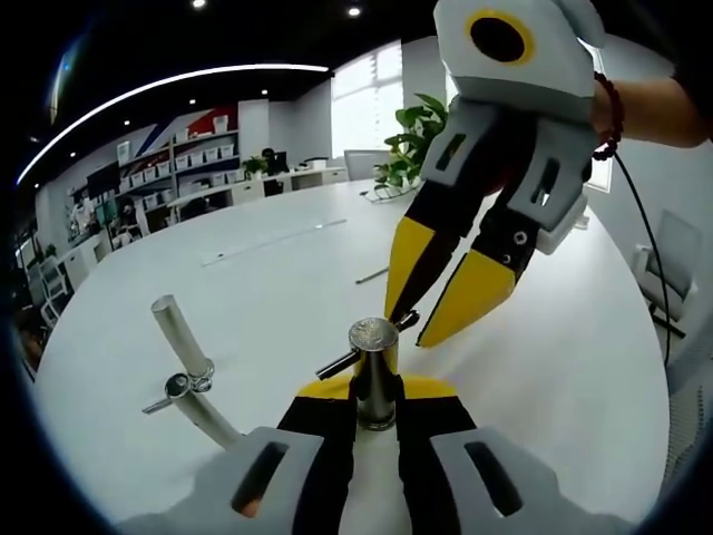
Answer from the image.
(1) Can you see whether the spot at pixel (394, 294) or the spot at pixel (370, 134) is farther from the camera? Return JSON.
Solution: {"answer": "spot at pixel (370, 134)"}
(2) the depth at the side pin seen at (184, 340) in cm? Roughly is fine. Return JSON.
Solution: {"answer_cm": 12}
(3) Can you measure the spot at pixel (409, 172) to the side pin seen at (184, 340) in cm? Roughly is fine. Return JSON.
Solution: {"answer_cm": 67}
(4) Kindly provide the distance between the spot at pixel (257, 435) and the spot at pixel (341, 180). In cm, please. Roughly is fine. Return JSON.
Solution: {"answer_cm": 349}
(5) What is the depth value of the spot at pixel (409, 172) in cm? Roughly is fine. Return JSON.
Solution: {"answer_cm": 65}
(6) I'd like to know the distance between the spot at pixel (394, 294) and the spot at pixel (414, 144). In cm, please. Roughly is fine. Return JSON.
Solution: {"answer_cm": 65}
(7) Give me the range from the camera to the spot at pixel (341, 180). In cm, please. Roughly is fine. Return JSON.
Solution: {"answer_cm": 323}
